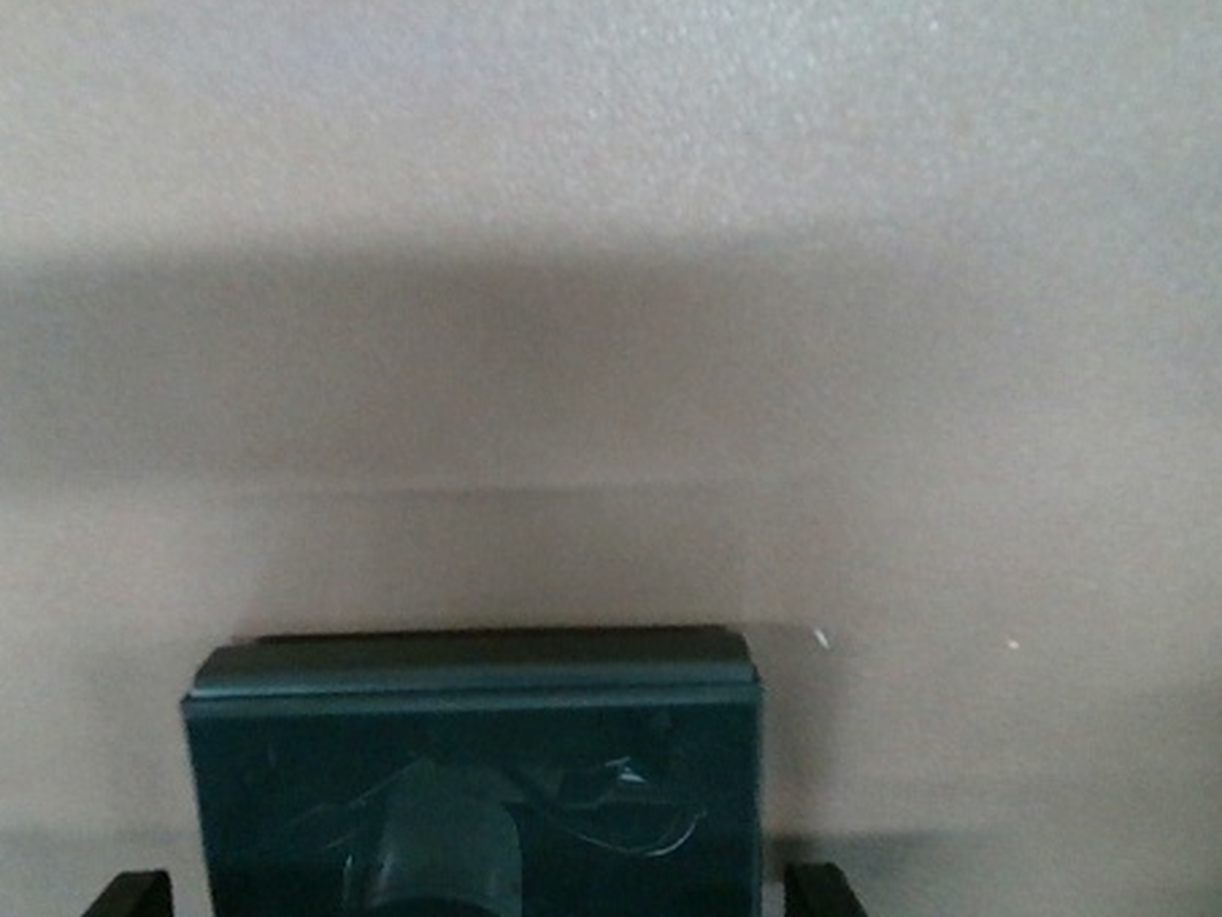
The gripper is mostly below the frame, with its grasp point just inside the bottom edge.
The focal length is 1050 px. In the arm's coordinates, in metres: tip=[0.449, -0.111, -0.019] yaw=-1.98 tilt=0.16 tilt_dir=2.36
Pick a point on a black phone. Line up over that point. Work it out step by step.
Black phone: pixel (490, 858)
Spot straight below the gripper: (480, 888)
Offset right in the picture ≈ 0.005 m
Offset up in the picture ≈ 0.024 m
Picture right, in the arm's axes = (cos(yaw), sin(yaw)) = (cos(-1.98), sin(-1.98)) = (-0.398, -0.917)
Picture up, in the arm's axes = (-sin(yaw), cos(yaw)) = (0.917, -0.398)
Move = offset right · picture right + offset up · picture up = 0.005 · (-0.398, -0.917) + 0.024 · (0.917, -0.398) = (0.020, -0.014) m
Goal = tip + move = (0.449, -0.111) + (0.020, -0.014) = (0.469, -0.125) m
Distance to move = √(0.020² + (-0.014)²) = 0.024 m
Lined up before moving (within 0.02 m)? 0.024 ≥ 0.02, so no
